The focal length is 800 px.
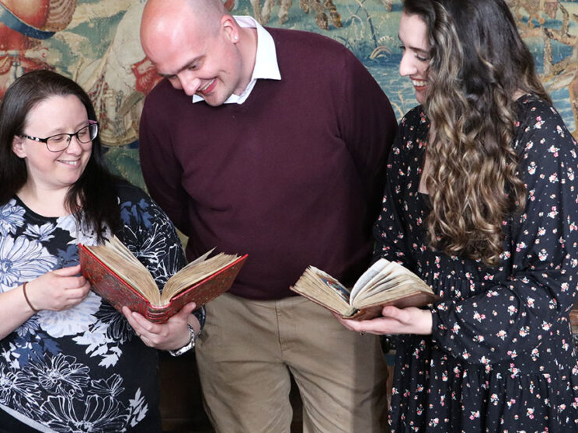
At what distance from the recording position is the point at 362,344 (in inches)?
124

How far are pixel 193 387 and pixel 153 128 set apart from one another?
1.90 meters

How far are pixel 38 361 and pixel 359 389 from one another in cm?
127

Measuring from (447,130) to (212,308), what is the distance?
57.0 inches

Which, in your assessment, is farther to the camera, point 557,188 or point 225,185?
point 225,185

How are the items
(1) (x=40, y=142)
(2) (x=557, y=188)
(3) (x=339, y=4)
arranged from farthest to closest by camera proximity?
(3) (x=339, y=4) > (1) (x=40, y=142) > (2) (x=557, y=188)

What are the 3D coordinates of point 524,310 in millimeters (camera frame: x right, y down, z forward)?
(630, 252, 2162)

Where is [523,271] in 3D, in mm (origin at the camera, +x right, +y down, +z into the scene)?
(639, 151, 2205)

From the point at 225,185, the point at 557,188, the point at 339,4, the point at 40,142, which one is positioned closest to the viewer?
the point at 557,188

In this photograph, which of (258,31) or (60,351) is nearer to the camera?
(60,351)

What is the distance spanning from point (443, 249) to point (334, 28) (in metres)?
2.15

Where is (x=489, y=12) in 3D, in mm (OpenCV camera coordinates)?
(534, -545, 2141)

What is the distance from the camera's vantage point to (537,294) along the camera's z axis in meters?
2.16

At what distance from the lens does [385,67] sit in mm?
4226

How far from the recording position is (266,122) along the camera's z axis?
2.92 metres

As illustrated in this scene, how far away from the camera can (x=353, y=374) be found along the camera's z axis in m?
3.14

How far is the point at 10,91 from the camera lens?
2.52 meters

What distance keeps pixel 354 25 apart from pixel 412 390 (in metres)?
2.28

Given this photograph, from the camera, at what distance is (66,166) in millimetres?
2526

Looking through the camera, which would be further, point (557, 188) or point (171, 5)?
point (171, 5)

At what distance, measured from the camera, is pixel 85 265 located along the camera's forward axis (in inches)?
87.8

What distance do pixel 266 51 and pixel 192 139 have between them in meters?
0.43

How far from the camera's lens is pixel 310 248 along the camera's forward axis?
118 inches
